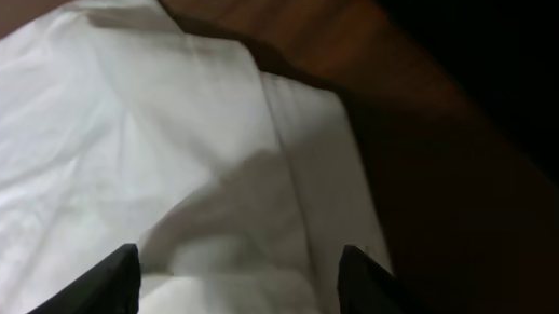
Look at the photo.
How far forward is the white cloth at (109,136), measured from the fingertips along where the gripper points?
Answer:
Estimated 3.5 in.
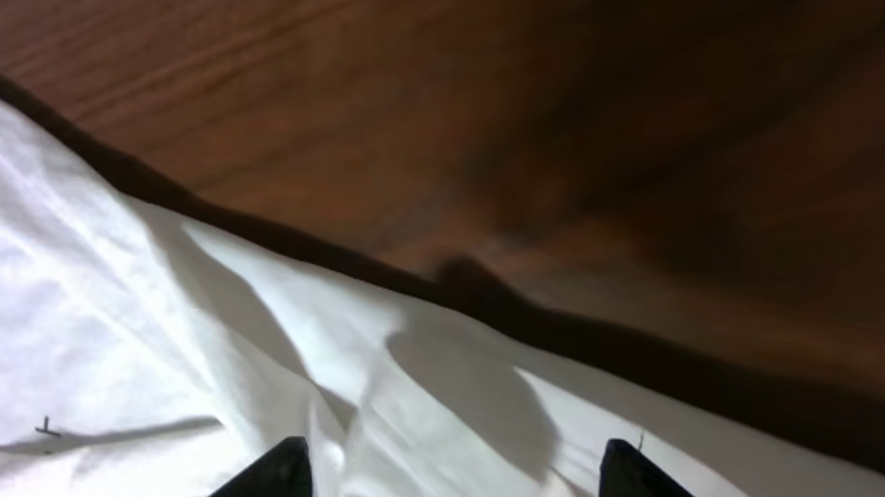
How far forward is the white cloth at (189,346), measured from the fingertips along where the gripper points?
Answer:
Estimated 3.4 in.
